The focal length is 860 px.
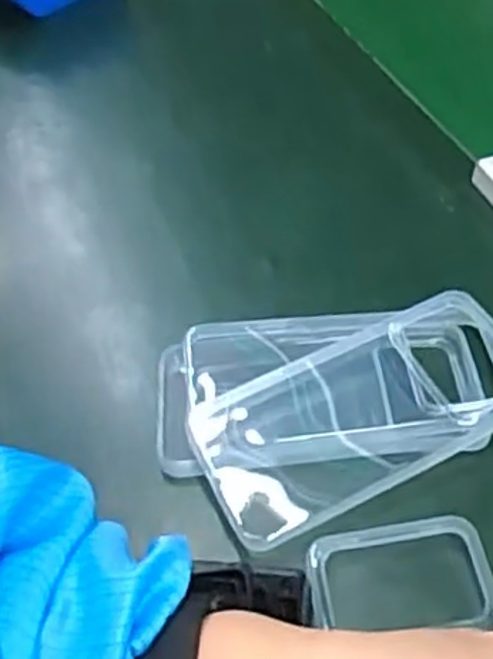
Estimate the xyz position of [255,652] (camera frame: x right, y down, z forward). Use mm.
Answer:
(3, 109, 300)

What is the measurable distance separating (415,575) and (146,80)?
0.44 metres

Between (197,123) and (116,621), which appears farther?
(197,123)

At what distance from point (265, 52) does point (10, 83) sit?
20.9 centimetres

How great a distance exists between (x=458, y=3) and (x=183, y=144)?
0.91 metres

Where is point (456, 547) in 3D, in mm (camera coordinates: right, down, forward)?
(97, 100, 403)

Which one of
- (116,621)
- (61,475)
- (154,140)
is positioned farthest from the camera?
(154,140)

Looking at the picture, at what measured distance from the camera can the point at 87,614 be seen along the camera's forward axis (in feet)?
0.99

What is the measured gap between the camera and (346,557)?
1.327 ft

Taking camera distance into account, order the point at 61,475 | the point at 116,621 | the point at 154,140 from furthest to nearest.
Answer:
1. the point at 154,140
2. the point at 61,475
3. the point at 116,621

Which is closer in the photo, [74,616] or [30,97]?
[74,616]

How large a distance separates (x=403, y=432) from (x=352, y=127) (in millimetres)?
279

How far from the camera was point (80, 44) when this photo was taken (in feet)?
2.35

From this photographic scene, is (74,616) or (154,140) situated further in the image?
(154,140)

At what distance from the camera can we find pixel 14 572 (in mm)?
317

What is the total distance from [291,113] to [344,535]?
0.35 meters

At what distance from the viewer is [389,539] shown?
398 millimetres

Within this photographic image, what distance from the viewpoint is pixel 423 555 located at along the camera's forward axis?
1.327 feet

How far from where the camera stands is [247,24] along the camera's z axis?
711mm

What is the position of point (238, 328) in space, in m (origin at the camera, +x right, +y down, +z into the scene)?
(-0.004, -0.001, 0.478)

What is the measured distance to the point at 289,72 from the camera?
667mm

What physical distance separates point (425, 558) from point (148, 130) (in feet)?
1.25

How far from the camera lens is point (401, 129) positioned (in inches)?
24.16
